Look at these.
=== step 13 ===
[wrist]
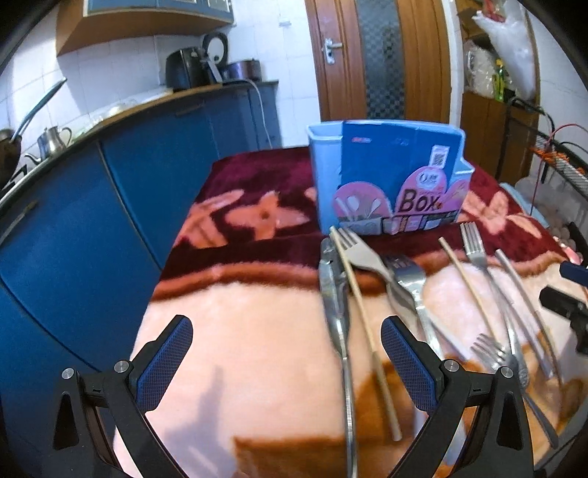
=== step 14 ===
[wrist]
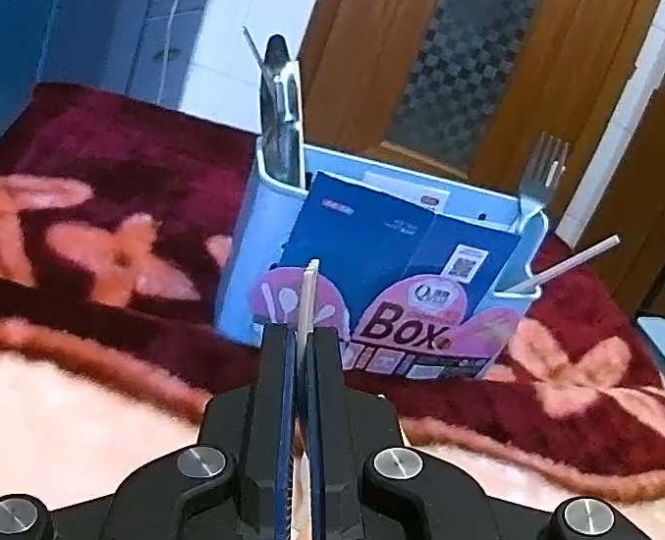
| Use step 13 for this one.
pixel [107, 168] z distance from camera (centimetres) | 40.1 |
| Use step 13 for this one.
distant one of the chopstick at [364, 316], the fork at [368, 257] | fork |
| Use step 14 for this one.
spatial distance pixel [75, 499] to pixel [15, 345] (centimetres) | 9.5 |
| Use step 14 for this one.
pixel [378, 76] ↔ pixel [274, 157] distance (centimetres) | 133.4 |
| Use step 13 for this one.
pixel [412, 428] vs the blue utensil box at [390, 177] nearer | pixel [412, 428] |
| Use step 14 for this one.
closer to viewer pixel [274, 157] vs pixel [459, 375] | pixel [274, 157] |
